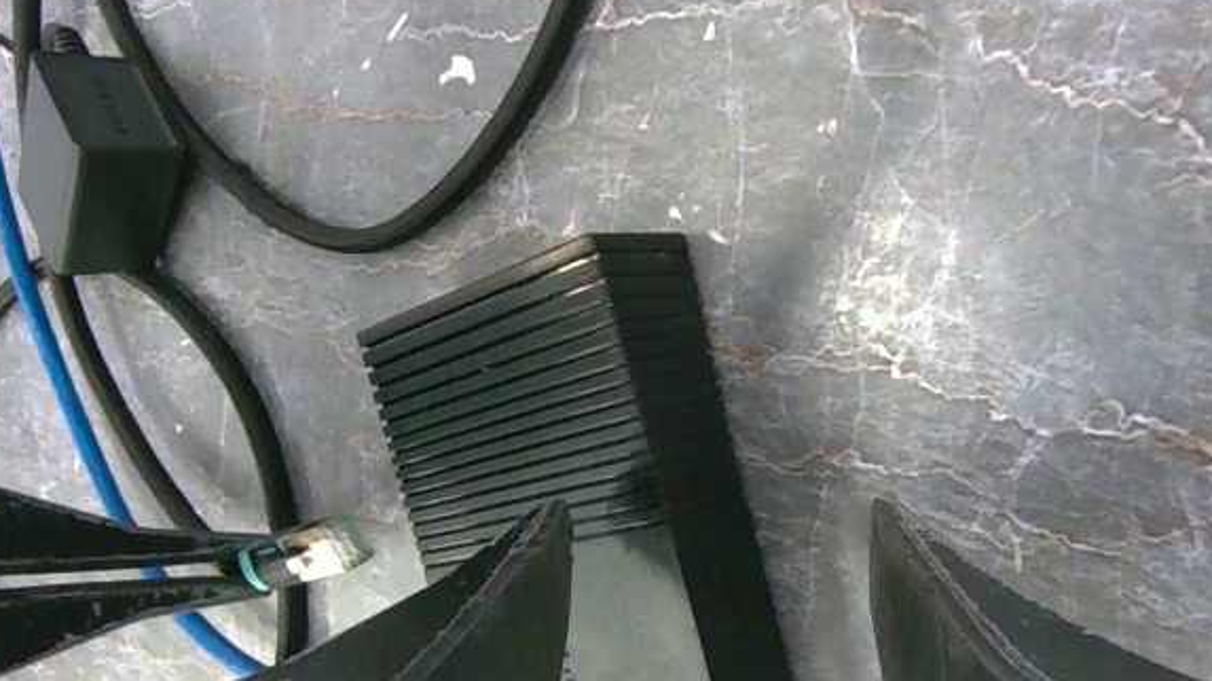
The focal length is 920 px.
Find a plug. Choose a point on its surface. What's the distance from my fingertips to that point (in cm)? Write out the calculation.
Where the fingertips would meet: at (720, 521), depth ≈ 14.9 cm
Plug: at (100, 178), depth ≈ 23.8 cm
Ahead = object depth − fingertip depth = 23.8 − 14.9 = 8.9 cm
Right of the fingertips ≈ -16.4 cm
Down from the fingertips ≈ -7.9 cm
Straight-line distance = √(ahead² + right² + down²) = √(8.9² + (-16.4)² + (-7.9)²) = 20.3 cm
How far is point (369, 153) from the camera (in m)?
0.217
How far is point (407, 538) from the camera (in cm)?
22.8
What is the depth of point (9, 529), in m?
0.170
